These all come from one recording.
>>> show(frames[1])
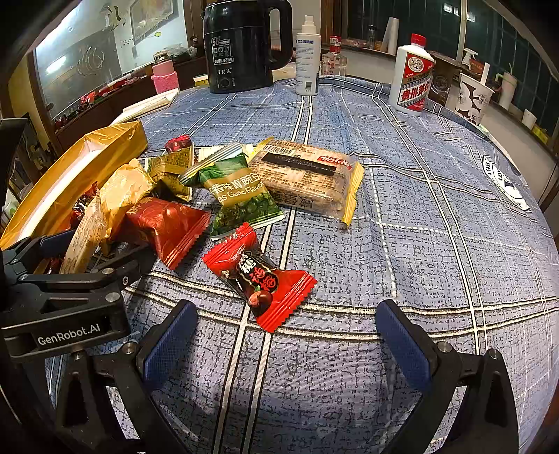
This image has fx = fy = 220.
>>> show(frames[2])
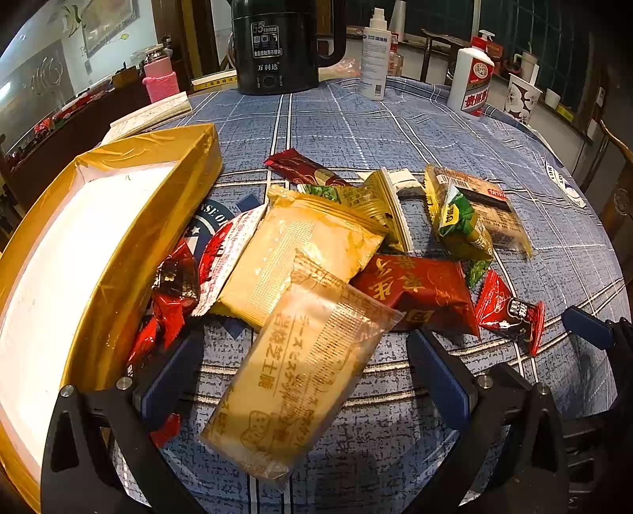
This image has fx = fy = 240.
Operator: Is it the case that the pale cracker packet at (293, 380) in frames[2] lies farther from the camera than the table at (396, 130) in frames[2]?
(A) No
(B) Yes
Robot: A
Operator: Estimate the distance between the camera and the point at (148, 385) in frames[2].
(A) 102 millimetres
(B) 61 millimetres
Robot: B
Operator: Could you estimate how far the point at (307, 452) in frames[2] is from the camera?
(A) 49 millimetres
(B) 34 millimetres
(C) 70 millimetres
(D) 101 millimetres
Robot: C
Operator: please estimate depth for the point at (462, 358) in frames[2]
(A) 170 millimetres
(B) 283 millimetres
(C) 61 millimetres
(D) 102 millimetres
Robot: D
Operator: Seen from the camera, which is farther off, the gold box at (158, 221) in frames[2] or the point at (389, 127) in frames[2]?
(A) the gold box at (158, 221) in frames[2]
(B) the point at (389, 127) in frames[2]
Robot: B
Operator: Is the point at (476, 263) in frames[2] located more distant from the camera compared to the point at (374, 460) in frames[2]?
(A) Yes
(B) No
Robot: A
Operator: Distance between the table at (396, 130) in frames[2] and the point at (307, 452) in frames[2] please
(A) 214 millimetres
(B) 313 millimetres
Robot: B
